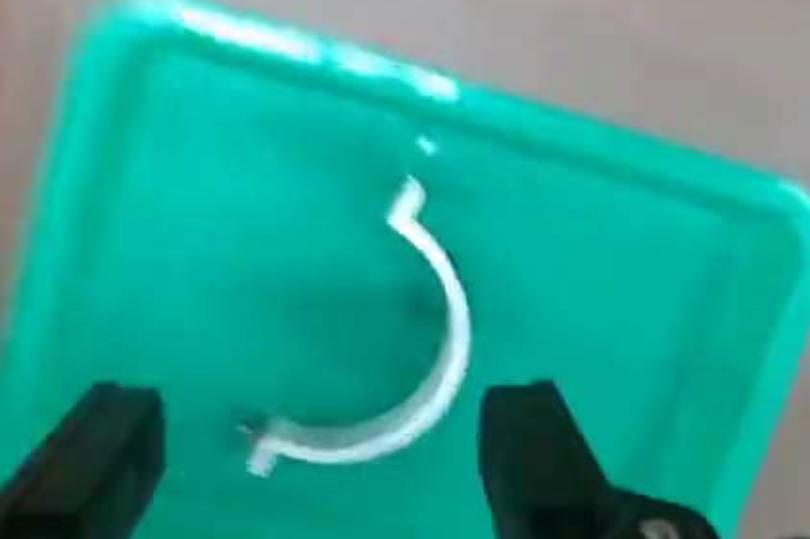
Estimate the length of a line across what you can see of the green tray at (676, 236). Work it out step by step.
Real size ≈ 32.9 cm
Opposite edges: (29, 248), (758, 469)
Size in the image = √((758 − 29)² + (469 − 248)²) = 762 px
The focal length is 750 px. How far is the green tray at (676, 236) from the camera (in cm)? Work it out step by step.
Distance from the camera = focal length × real size ÷ size in the image = 750 × 32.9 ÷ 762 = 32.4 cm
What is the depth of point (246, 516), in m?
0.351
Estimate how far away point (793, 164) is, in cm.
33.7
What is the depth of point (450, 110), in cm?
30.9
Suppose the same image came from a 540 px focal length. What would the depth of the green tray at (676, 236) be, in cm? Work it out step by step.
Distance from the camera = focal length × real size ÷ size in the image = 540 × 32.9 ÷ 762 = 23.3 cm
